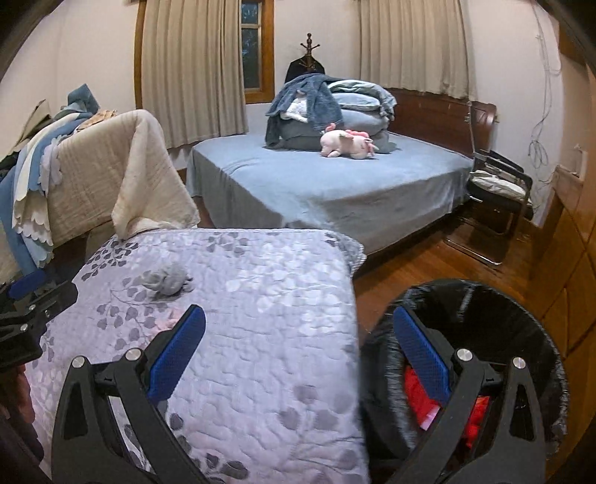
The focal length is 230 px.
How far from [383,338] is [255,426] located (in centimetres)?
16.2

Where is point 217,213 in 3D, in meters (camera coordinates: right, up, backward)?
(-0.525, 0.194, -1.386)

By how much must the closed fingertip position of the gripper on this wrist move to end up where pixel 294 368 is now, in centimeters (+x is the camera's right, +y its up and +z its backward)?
(-0.7, -9.8, -9.3)

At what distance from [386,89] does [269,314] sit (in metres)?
2.763

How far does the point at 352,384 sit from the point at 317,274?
176 mm

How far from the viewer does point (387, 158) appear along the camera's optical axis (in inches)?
46.25

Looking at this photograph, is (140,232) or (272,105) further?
(272,105)

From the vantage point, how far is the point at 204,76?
1.761 metres

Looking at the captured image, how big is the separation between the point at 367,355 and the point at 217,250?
1.012 feet

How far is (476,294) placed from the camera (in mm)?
276

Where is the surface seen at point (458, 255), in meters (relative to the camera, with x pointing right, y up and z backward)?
(0.980, -0.070, -1.158)

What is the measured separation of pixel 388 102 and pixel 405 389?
4.883ft

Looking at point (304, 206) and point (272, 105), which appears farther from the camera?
point (272, 105)

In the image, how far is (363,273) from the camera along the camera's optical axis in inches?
41.59

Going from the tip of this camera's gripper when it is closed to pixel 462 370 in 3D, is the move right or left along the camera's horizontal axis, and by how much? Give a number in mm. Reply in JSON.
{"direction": "right", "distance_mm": 54}

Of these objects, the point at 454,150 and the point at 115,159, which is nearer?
the point at 115,159

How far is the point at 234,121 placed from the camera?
2222mm

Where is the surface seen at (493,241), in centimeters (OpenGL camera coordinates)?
(147.1, 2.4, -127.2)

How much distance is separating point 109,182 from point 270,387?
606 mm

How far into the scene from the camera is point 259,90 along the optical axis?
90.45 inches

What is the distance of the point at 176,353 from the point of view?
75mm

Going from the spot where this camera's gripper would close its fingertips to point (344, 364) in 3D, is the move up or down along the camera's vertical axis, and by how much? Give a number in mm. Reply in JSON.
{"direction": "down", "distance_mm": 94}

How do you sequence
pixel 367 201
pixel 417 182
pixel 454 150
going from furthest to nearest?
pixel 454 150, pixel 417 182, pixel 367 201

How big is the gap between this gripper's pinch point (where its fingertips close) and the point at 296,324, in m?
0.156

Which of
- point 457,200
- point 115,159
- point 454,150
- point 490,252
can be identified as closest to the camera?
point 115,159

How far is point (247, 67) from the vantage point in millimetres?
2068

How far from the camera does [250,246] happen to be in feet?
1.345
